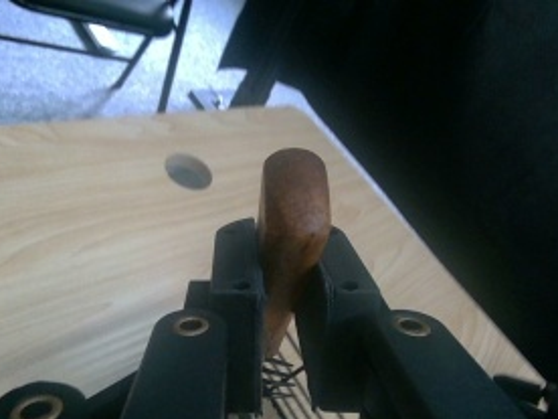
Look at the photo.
Query: Next: overall length of the wooden-handled utensil near x=292, y=229.
a: 2 centimetres b: 4 centimetres
Result: b
